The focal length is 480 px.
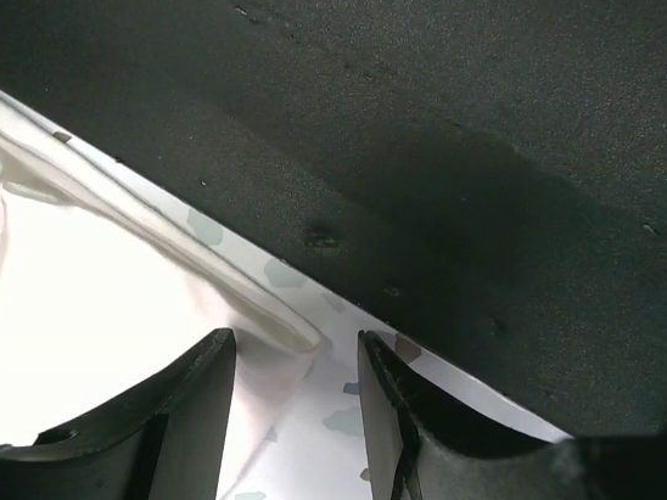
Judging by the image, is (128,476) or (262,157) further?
(262,157)

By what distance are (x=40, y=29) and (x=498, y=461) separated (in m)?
0.181

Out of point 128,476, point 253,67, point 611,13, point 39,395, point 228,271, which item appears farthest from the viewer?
point 39,395

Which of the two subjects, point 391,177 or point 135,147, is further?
point 135,147

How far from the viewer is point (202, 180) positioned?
151mm

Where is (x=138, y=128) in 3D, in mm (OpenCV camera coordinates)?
(-63, -39, 152)

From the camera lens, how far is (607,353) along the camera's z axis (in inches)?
5.13

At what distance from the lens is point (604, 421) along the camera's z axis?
5.33 inches

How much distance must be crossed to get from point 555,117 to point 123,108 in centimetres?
12.8

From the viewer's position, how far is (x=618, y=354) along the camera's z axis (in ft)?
0.426

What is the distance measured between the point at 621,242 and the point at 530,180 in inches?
1.10

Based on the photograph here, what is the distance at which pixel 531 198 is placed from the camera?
126 mm

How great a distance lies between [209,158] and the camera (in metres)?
0.148

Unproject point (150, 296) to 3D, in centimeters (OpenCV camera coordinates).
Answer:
(-6.6, 1.7, 16.9)

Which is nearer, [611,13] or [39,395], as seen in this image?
[611,13]

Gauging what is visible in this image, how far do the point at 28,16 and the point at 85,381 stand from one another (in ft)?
0.440

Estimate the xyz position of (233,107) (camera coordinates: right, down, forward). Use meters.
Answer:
(-0.030, -0.042, 0.141)

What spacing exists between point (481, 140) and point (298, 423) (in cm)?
11.0

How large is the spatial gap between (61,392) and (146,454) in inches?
6.05

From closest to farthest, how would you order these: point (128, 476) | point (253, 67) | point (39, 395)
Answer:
point (128, 476) < point (253, 67) < point (39, 395)

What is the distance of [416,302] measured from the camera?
14.2cm

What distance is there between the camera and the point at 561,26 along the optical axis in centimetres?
11.4

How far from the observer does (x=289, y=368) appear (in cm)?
16.0
